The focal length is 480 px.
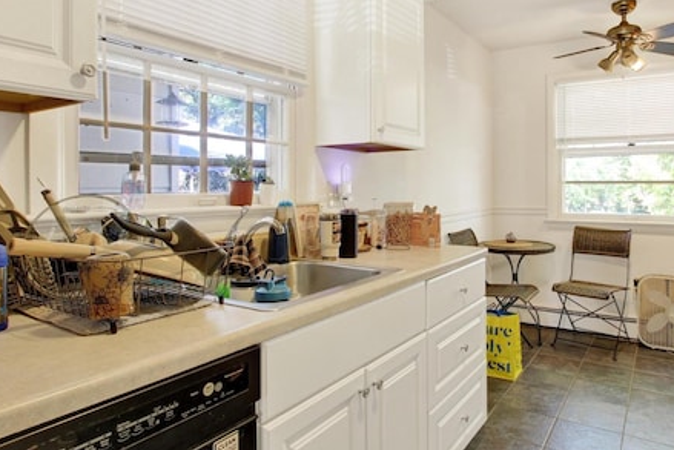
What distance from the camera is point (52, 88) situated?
1.14 metres

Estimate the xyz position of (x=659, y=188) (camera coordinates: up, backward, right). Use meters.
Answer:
(0.30, -3.55, 2.62)

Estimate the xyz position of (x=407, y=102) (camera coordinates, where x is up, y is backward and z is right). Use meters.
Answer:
(0.63, -2.34, 0.36)

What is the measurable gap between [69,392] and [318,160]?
168 cm

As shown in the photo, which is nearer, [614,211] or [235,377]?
[235,377]

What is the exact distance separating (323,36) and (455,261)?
4.02 ft

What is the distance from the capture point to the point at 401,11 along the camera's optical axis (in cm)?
223

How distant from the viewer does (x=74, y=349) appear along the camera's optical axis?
987 millimetres

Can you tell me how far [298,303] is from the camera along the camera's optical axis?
1297 mm

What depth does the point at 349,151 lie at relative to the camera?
253cm

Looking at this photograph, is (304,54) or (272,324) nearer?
(272,324)

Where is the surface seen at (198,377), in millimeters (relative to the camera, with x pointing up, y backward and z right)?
(-293, -997, -263)

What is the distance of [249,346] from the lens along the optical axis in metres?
1.10

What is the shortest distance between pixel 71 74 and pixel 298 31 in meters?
1.20

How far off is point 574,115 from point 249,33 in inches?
121

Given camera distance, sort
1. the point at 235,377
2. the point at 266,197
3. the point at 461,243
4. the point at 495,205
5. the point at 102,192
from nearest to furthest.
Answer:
the point at 235,377
the point at 102,192
the point at 266,197
the point at 461,243
the point at 495,205

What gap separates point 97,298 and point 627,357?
140 inches

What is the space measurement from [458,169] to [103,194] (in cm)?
264

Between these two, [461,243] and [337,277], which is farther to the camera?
[461,243]

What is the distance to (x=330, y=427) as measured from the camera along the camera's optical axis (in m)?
1.34

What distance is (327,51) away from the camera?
2.23 meters

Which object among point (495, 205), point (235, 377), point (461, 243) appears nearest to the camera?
point (235, 377)

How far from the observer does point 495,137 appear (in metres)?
4.22
